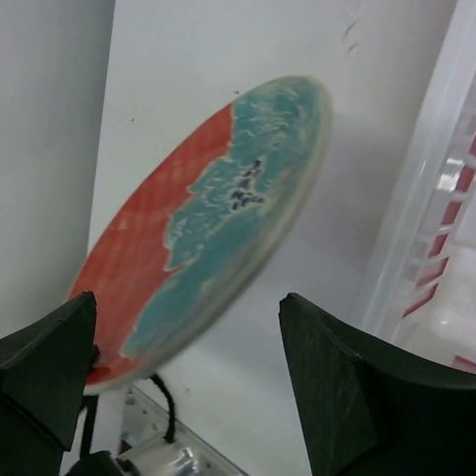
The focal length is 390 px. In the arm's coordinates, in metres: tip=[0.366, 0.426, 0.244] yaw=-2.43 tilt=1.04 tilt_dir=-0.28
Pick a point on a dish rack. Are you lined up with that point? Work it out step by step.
Dish rack: pixel (460, 169)
Spot straight below the gripper: (202, 296)
Gap right in the picture ≈ 0.067 m
Gap up in the picture ≈ 0.057 m
Picture right, in the arm's axes = (cos(yaw), sin(yaw)) = (cos(-2.43), sin(-2.43)) = (-0.757, -0.653)
Picture up, in the arm's axes = (-sin(yaw), cos(yaw)) = (0.653, -0.757)
Move = gap right × picture right + gap up × picture up = 0.067 × (-0.757, -0.653) + 0.057 × (0.653, -0.757) = (-0.013, -0.087) m
Goal = tip + move = (0.366, 0.426) + (-0.013, -0.087) = (0.353, 0.339) m
Length of the move = √((-0.013)² + (-0.087)²) = 0.088 m
Lined up (within 0.02 m)? 0.088 ≥ 0.02, so no
